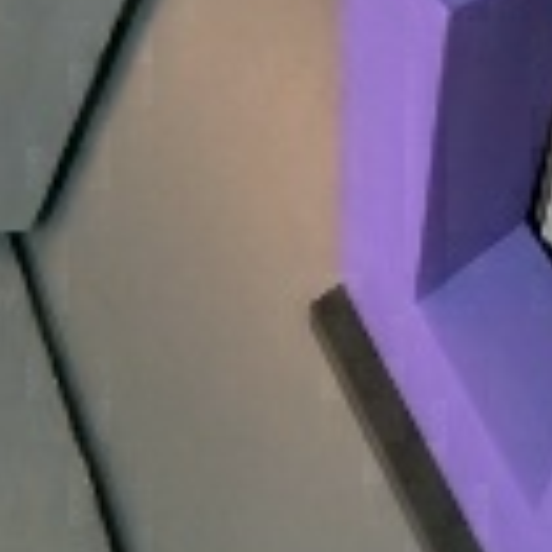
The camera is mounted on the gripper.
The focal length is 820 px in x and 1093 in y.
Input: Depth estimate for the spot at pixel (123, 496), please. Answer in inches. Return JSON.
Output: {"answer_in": 13.3}
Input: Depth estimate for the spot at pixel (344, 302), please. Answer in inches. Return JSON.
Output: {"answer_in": 8.4}
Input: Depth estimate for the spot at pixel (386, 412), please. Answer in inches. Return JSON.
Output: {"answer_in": 7.9}
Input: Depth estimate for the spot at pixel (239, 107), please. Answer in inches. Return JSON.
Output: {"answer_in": 11.3}
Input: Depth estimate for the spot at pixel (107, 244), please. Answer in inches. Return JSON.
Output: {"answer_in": 13.6}
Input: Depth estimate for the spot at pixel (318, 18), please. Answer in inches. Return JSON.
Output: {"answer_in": 10.2}
